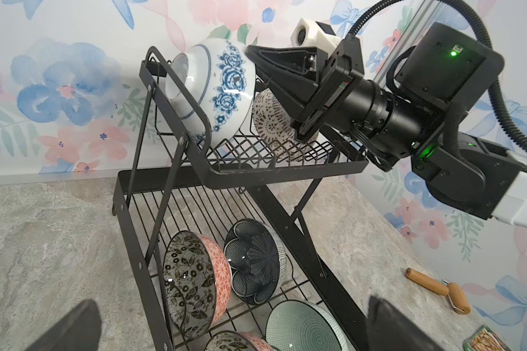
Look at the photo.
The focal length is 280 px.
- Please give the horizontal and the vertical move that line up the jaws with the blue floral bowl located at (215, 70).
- Correction is 2.0 cm left and 3.0 cm up.
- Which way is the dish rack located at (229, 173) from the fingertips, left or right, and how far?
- It comes to 0.6 cm left.
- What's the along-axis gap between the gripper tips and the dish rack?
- Looks like 14.2 cm.
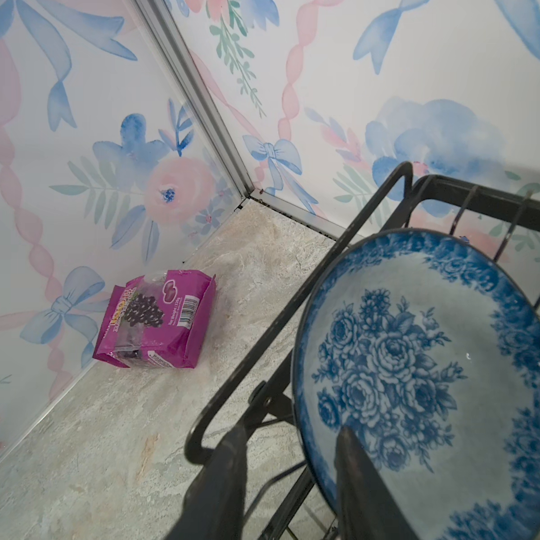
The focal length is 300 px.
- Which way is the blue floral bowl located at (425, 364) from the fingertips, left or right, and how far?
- It comes to 6.4 cm right.
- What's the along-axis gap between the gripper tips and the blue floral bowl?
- Looks like 5.2 cm.
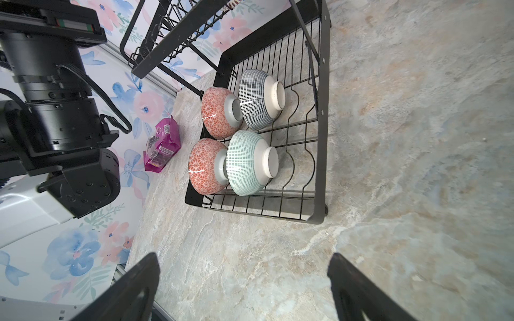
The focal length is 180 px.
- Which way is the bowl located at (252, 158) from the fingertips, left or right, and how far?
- It comes to 0.8 cm right.
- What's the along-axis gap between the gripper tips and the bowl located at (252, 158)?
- Looks like 19.6 cm.
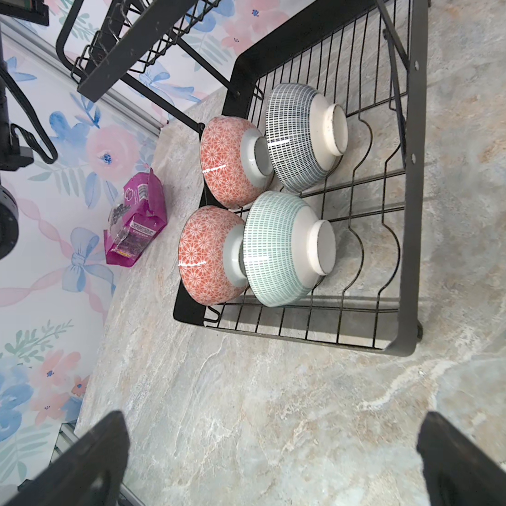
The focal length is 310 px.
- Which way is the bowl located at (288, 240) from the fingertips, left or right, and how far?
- It comes to 0.8 cm right.
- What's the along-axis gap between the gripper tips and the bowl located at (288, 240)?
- Looks like 19.4 cm.
